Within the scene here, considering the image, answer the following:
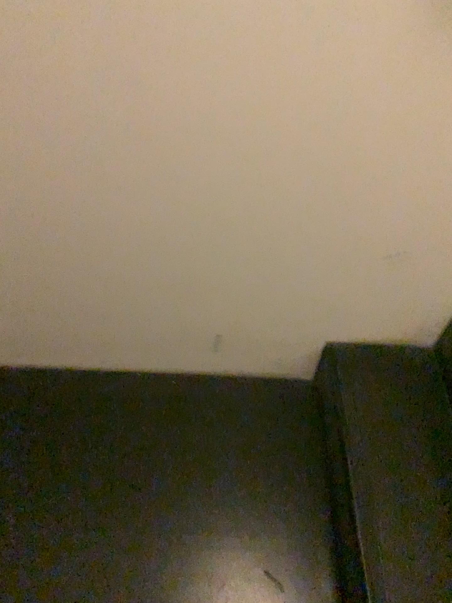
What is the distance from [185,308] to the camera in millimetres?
1171

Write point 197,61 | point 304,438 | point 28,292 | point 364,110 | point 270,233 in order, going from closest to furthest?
point 197,61
point 364,110
point 270,233
point 28,292
point 304,438

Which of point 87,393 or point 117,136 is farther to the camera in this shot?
point 87,393

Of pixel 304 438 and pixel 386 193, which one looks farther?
pixel 304 438

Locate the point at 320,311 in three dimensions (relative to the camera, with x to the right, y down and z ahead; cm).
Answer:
(22, 4, 118)

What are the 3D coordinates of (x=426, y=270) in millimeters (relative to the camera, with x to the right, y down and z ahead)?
(426, -52, 1059)

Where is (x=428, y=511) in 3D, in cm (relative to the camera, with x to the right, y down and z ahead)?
(41, 43, 100)

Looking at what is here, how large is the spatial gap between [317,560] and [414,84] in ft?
3.14

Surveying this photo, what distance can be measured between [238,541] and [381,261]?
0.69 m

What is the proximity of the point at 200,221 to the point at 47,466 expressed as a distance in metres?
0.70

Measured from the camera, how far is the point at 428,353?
4.05ft

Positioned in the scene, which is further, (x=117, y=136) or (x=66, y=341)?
(x=66, y=341)

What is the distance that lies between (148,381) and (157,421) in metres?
0.12

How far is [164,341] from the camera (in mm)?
1272

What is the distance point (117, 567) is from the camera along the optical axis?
3.46 ft

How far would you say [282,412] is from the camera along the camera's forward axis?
4.32 feet

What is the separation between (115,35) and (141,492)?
37.2 inches

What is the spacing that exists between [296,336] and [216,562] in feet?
1.78

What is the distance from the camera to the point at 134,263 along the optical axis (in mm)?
1059

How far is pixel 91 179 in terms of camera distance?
0.89 metres

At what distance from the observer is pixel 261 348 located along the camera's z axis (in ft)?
4.24

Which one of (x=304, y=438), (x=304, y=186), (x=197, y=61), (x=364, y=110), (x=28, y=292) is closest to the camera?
(x=197, y=61)

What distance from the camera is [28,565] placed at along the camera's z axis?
1051 mm
